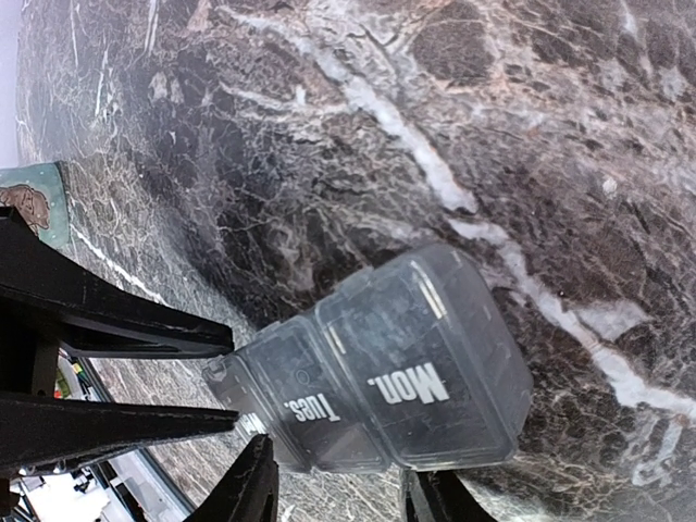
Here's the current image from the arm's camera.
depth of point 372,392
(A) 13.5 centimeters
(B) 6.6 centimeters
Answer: (B)
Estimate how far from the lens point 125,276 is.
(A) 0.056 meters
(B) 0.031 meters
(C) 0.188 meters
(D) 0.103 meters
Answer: (C)
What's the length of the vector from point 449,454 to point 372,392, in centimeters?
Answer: 1.9 centimeters
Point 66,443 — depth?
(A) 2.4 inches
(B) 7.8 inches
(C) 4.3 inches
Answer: (A)
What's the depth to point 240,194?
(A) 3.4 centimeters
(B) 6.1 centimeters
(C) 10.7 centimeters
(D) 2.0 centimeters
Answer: (C)
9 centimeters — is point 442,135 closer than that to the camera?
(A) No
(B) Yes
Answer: (B)
